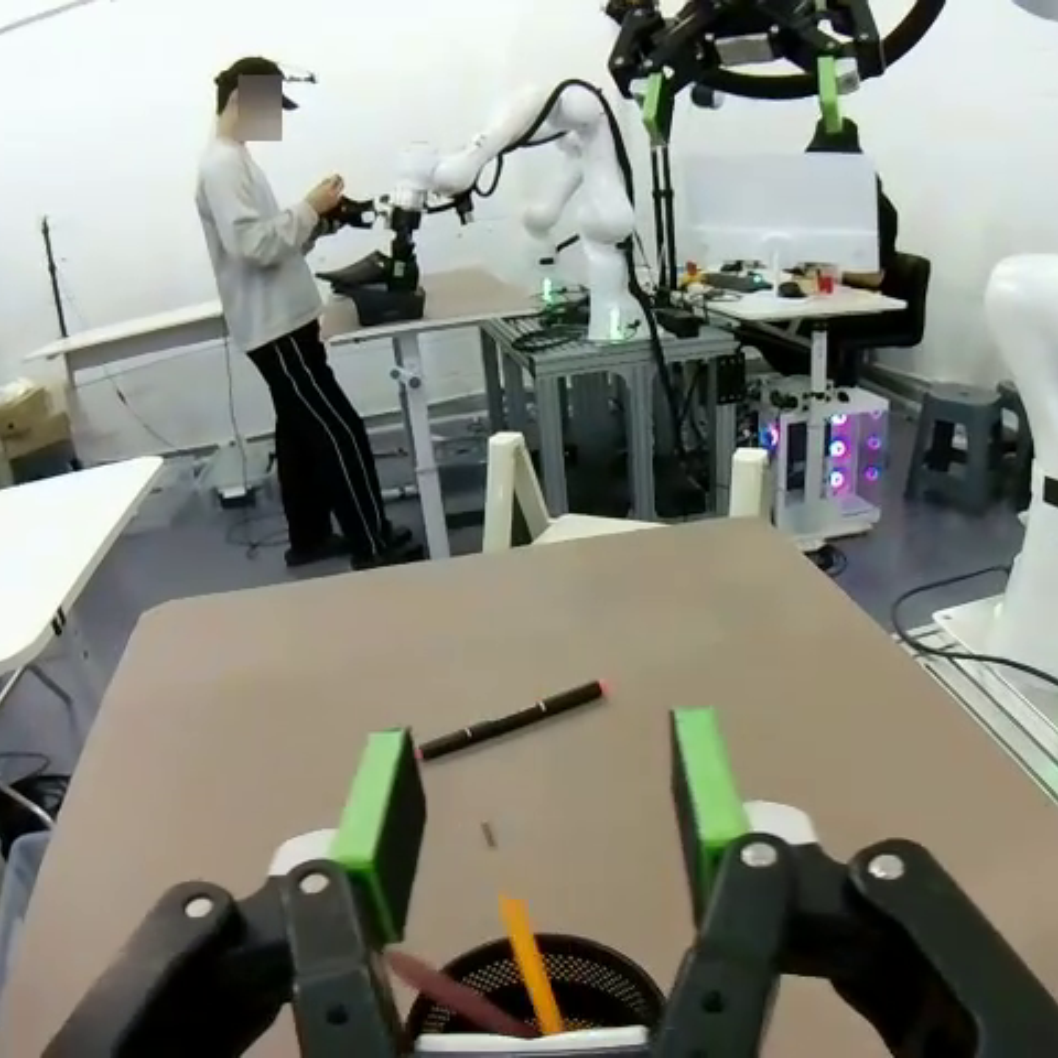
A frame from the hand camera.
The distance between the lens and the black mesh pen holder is 244 millimeters.
